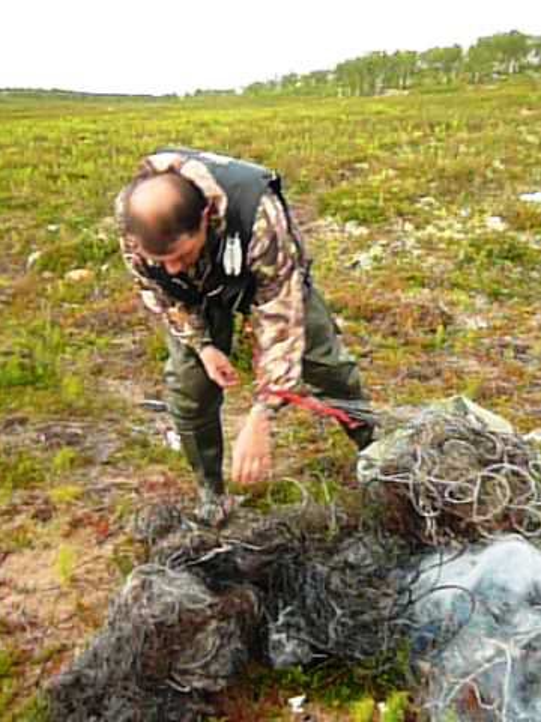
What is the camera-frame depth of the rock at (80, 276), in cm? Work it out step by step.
Edges: (63, 277), (94, 273)
Real size parallel to the image plane ≈ 28.9 cm
Apparent size = √((94 − 63)² + (277 − 273)²) = 31 px
Focal length ≈ 810 px
Distance = focal length × real size ÷ apparent size = 810 × 28.9 ÷ 31 = 755.1 cm
